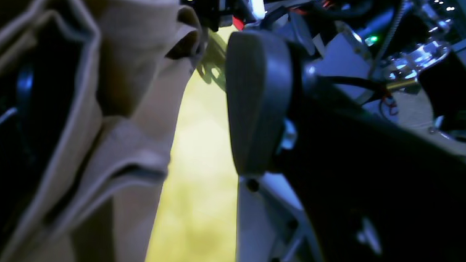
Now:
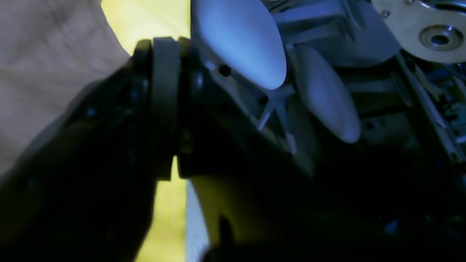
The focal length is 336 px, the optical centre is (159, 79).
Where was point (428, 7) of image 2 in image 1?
[448, 138]
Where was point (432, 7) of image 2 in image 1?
[453, 139]
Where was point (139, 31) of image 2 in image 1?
[204, 127]
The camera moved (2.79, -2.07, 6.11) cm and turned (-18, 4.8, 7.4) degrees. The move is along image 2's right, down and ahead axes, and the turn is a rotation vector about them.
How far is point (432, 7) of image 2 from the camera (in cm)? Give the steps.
Same point in image 1: (453, 139)
Lens distortion: small
With the camera's turn undone = (453, 139) rotated by (18, -4.8, -7.4) degrees = (408, -2)
Disparity in x = 408 - 432 = -24 px
Pixels from centre = 408 - 159 = 249 px
Depth = (focal length * move right - pixels from centre * move ahead) / disparity = (336 * 2.79 - 249 * 6.11) / (-24) = (937.44 - 1521.39) / (-24) = -583.95 / (-24) = 24.3 cm
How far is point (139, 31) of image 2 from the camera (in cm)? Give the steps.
Same point in image 1: (204, 127)
Lens distortion: small
With the camera's turn undone = (204, 127) rotated by (18, -4.8, -7.4) degrees = (175, 16)
Disparity in x = 175 - 139 = 36 px
Pixels from centre = 175 - 159 = 16 px
Depth = (focal length * move right - pixels from centre * move ahead) / disparity = (336 * 2.79 - 16 * 6.11) / 36 = (937.44 - 97.76) / 36 = 839.68 / 36 = 23.3 cm
